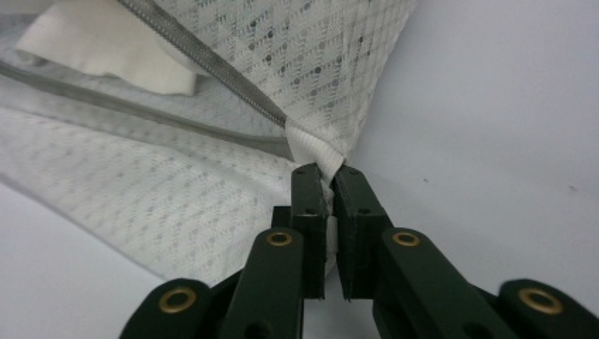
- How much is the distance from pixel (x=512, y=160) to pixel (x=452, y=17) (inches)?
- Straight line: 3.6 inches.
- Is pixel (x=65, y=319) or pixel (x=123, y=103) the nearer one?
- Pixel (x=65, y=319), it seems.
- What distance separates pixel (x=387, y=154) from the camera (inches)?
- Close to 4.9 inches.
